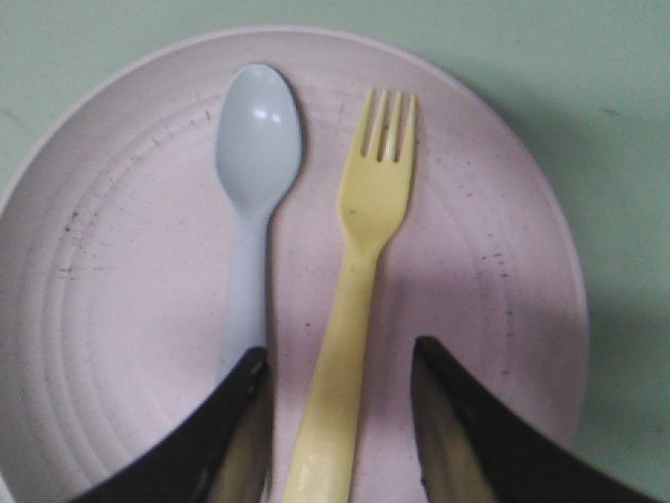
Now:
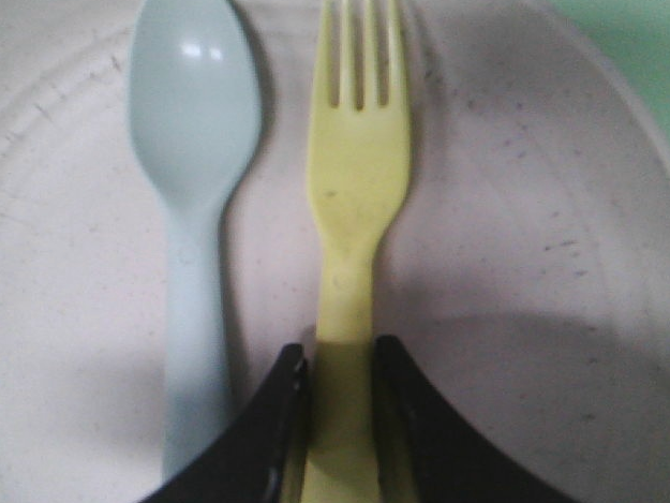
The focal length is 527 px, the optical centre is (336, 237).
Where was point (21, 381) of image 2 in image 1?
[122, 321]
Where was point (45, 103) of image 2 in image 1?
[159, 138]
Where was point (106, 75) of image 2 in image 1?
[201, 123]
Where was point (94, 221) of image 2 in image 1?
[183, 217]
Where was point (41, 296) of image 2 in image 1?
[141, 265]
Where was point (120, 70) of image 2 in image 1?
[210, 120]
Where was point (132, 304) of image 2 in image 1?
[203, 274]
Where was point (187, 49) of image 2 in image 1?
[257, 109]
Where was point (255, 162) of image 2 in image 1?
[294, 186]
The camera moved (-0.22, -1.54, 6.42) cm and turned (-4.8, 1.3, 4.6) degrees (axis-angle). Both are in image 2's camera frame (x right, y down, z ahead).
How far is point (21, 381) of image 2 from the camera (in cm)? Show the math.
Match in image 1: (122, 321)
Lens distortion: small
Corrected for the turn = (122, 321) rotated by (4.8, -1.3, -4.6) degrees = (116, 294)
Shift in x = 116 - 21 = 95 px
Pixels from centre = 116 - 336 = -220 px
Depth = (focal length · move right - pixels from centre · move ahead) / shift = (527 · (-0.22) - (-220) · 6.42) / 95 = (-115.94 - (-1412.4)) / 95 = 1296.46 / 95 = 13.6 cm
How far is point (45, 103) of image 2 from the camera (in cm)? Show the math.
Match in image 1: (159, 138)
Lens distortion: small
Corrected for the turn = (159, 138) rotated by (4.8, -1.3, -4.6) degrees = (133, 106)
Shift in x = 133 - 45 = 88 px
Pixels from centre = 133 - 336 = -203 px
Depth = (focal length · move right - pixels from centre · move ahead) / shift = (527 · (-0.22) - (-203) · 6.42) / 88 = (-115.94 - (-1303.26)) / 88 = 1187.32 / 88 = 13.5 cm
